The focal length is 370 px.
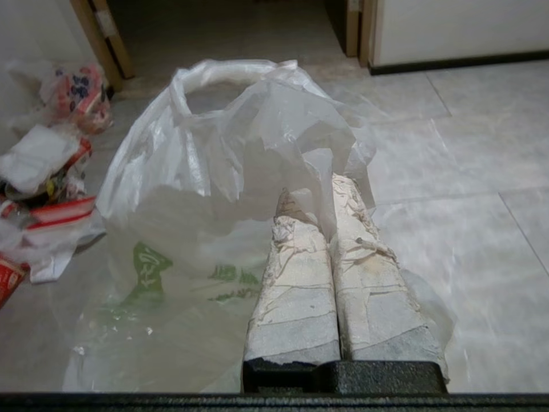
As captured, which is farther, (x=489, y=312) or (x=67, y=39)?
(x=67, y=39)

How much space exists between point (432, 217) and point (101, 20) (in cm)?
158.6

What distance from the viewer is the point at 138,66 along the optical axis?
1966 mm

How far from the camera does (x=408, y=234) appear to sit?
988 mm

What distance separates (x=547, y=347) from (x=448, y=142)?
71.4cm

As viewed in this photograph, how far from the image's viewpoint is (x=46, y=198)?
1.20 m

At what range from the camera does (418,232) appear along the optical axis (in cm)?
99.0

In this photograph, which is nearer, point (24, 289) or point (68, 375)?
point (68, 375)

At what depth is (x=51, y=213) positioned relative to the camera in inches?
43.60

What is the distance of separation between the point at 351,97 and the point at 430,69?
41.2 centimetres

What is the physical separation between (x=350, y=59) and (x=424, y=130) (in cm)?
65.7

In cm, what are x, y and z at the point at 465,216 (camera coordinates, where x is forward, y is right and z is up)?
(100.9, 53.6, -3.0)

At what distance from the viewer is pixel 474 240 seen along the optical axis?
0.95 meters

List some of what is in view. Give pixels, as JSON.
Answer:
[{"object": "trash bag", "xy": [220, 171]}]

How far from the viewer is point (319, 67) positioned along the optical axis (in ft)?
5.69

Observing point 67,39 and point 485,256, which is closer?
point 485,256

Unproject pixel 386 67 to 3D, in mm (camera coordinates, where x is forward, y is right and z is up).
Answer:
(1594, 492, 605)

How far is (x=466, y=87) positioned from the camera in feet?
4.83
